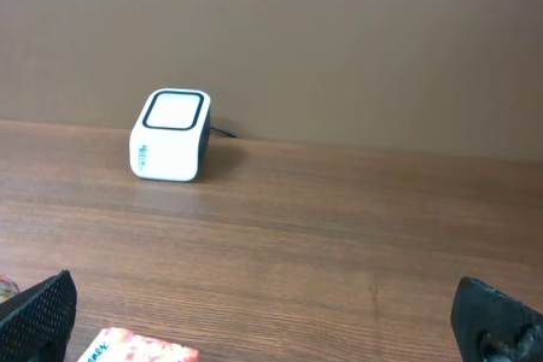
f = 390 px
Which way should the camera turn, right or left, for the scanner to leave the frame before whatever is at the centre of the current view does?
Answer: right
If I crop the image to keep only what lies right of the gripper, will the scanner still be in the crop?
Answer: no
